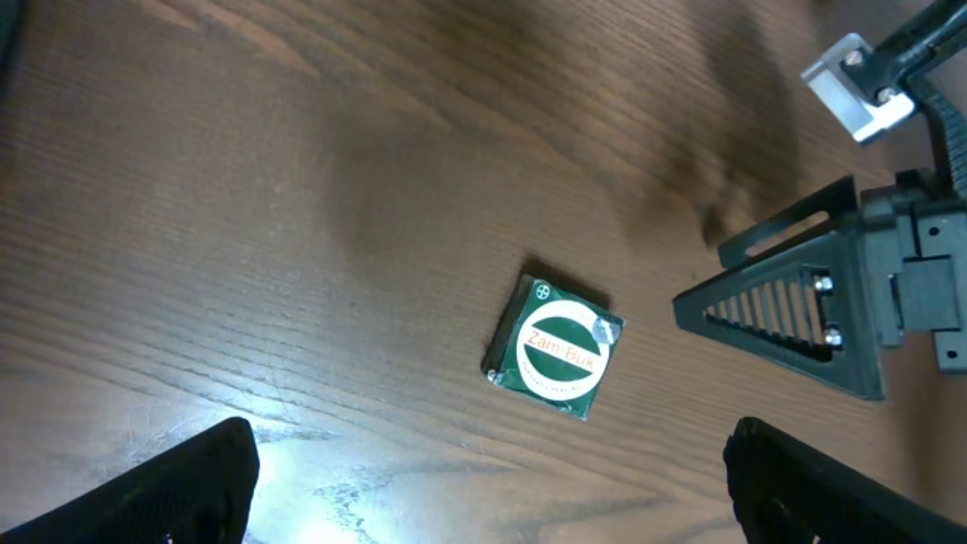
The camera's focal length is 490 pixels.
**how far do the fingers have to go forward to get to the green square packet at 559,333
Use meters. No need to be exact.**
0.16 m

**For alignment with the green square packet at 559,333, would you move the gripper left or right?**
right

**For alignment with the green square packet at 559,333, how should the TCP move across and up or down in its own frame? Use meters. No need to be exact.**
right 0.04 m, then down 0.08 m

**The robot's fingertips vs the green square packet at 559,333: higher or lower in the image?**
lower

